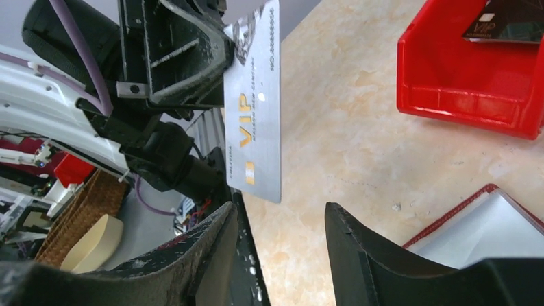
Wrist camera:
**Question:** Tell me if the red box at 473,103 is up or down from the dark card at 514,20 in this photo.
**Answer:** down

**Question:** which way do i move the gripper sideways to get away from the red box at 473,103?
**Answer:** left

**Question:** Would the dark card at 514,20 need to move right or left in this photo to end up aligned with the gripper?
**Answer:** left

